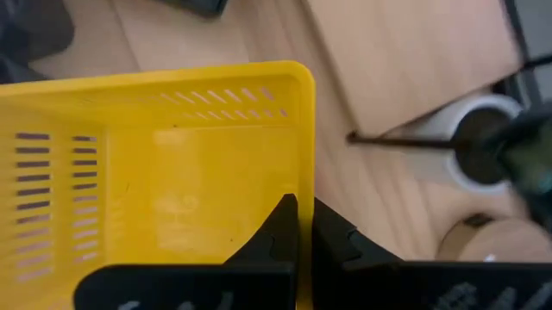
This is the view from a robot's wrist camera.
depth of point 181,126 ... 16.7 centimeters
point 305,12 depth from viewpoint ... 31.2 centimeters
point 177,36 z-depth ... 29.6 centimeters
